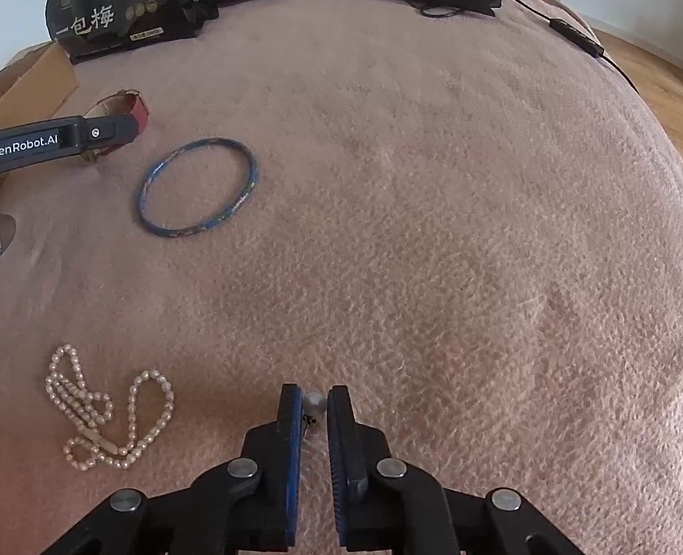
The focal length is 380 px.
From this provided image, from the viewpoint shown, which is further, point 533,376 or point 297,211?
point 297,211

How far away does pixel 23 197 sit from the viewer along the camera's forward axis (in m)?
0.213

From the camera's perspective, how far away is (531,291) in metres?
0.150

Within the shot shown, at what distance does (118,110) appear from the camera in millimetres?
217

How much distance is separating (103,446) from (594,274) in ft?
0.769

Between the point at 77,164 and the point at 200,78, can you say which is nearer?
the point at 77,164

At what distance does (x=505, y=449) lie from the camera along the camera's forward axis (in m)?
0.119

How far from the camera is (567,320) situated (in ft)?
0.468

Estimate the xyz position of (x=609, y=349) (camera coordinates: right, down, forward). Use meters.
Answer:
(0.120, 0.030, 0.134)

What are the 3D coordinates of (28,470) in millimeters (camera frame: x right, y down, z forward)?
(-150, 93, 116)

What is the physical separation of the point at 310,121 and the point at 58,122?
0.142m

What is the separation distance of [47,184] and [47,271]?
0.093 m

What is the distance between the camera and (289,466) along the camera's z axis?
0.074 metres

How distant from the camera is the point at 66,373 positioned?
142mm

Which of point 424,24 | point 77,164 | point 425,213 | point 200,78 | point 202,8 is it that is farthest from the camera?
point 202,8

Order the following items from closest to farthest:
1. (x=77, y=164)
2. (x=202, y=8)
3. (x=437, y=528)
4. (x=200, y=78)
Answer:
1. (x=437, y=528)
2. (x=77, y=164)
3. (x=200, y=78)
4. (x=202, y=8)

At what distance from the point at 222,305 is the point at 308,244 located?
0.047 meters

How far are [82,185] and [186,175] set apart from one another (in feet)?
0.286

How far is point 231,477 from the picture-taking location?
66mm

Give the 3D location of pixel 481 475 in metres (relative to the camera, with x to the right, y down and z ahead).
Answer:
(0.052, 0.069, 0.115)

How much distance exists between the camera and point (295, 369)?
0.462 ft

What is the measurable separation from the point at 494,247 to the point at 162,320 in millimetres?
153

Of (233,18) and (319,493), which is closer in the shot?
(319,493)
